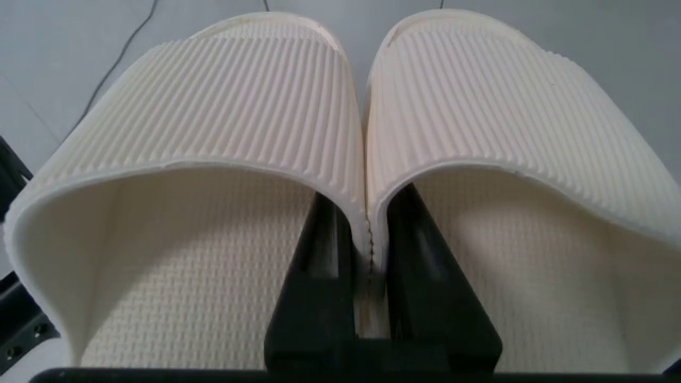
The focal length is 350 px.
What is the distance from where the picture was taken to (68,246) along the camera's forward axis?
0.11 m

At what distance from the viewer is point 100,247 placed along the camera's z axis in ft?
0.39

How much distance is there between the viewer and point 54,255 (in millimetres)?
103
